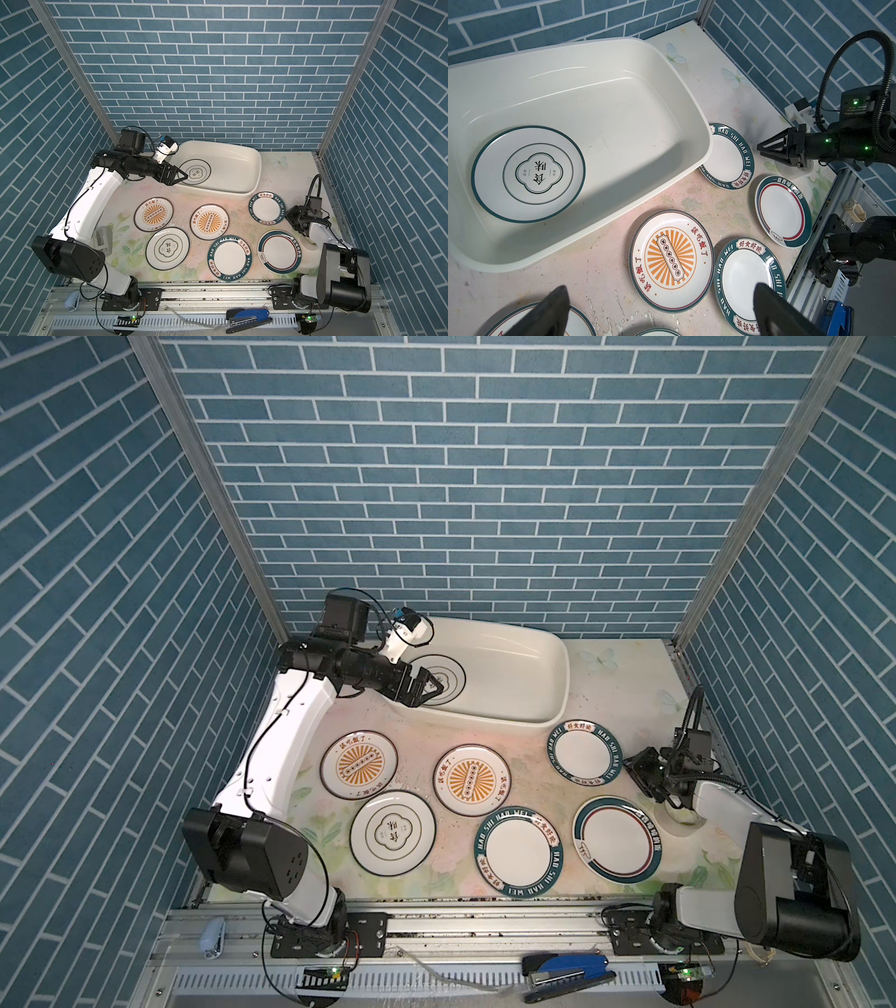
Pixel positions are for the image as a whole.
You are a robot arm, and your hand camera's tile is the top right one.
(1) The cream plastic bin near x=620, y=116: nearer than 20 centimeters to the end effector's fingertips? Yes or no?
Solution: no
